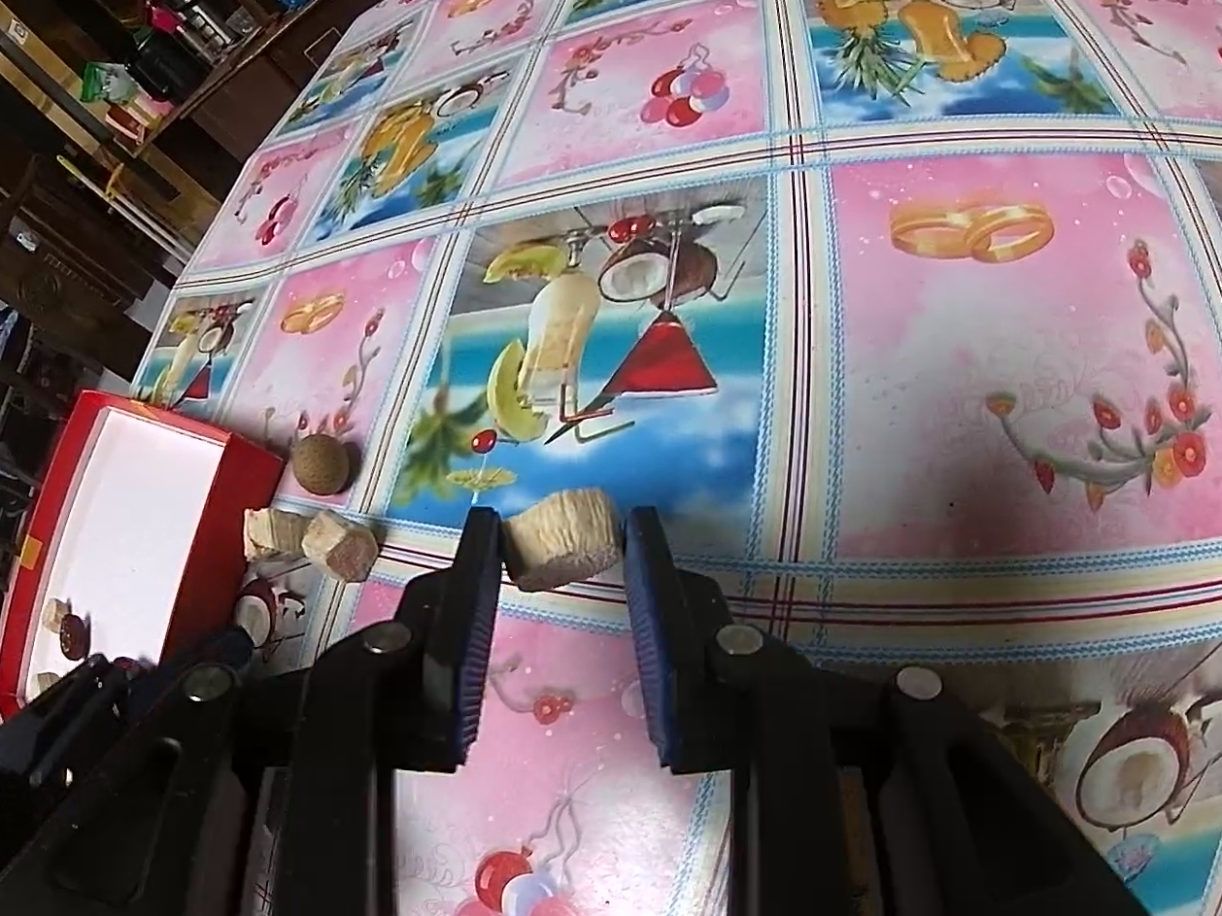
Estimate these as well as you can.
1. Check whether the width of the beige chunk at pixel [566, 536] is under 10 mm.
nope
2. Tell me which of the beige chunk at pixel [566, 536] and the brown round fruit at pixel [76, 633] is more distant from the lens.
The brown round fruit is further away.
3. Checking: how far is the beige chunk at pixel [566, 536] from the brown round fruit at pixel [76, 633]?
They're about 34.2 cm apart.
